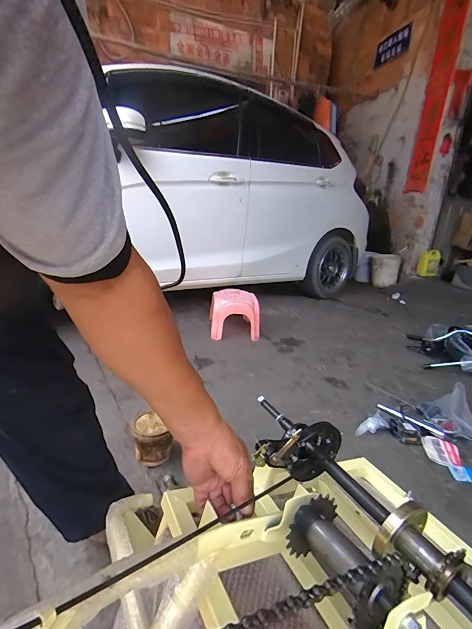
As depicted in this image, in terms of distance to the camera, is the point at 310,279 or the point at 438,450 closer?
the point at 438,450

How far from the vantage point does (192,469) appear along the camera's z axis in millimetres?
386

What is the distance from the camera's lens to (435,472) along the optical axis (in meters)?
1.007

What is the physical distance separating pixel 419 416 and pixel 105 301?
1355mm

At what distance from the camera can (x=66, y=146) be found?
177mm

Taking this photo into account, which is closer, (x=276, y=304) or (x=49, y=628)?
(x=49, y=628)

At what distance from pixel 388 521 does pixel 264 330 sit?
1.577m

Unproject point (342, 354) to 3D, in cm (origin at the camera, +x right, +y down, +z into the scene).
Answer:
(57.5, 21.9, 177.9)

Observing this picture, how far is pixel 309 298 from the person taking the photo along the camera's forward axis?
276.4cm

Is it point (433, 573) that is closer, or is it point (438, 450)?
point (433, 573)

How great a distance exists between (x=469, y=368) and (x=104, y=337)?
74.54 inches

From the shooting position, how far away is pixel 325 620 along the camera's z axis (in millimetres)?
387

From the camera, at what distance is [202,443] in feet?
1.244

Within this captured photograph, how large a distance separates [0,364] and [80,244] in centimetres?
28.2

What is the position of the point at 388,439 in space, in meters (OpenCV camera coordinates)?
(0.530, 0.435, 1.138)

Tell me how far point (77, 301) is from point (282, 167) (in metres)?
2.015

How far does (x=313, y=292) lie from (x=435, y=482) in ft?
6.250

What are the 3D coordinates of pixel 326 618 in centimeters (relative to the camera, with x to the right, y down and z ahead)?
(10.7, 35.9, 38.8)

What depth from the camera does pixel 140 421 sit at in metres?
0.947

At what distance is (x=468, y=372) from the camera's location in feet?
5.431

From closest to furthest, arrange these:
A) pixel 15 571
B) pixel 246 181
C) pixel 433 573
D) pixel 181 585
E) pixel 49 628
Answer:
1. pixel 49 628
2. pixel 181 585
3. pixel 433 573
4. pixel 15 571
5. pixel 246 181

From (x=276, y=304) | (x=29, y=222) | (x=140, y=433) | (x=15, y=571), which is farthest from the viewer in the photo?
(x=276, y=304)

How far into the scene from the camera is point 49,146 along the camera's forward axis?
17.3 cm
